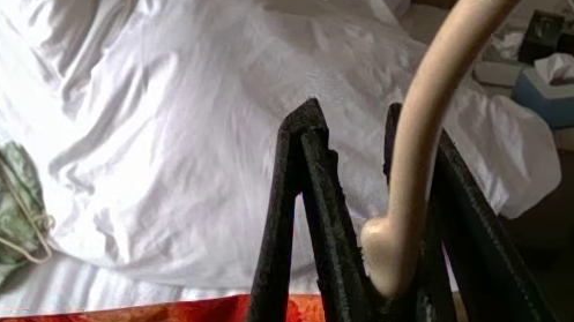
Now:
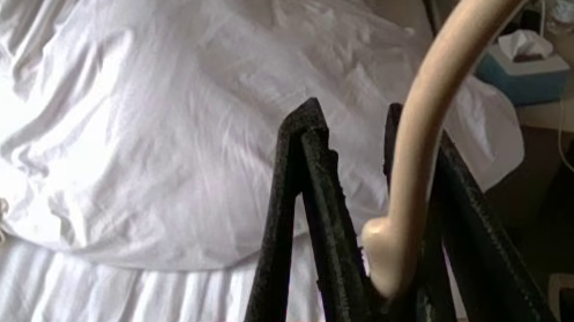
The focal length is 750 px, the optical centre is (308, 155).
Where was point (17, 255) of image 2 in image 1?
[63, 271]
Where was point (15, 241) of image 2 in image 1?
[61, 257]
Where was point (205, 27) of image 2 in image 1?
[247, 50]
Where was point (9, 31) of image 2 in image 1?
[60, 53]
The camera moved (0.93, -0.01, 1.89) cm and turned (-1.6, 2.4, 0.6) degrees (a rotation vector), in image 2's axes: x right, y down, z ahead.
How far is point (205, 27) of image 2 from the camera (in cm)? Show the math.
In image 1: (247, 50)
Lens distortion: small
Corrected for the turn = (247, 50) rotated by (1.6, -2.4, -0.6) degrees = (214, 29)
Disparity in x = 214 - 205 = 9 px, too small to triangulate
Depth ~ 101.3 cm
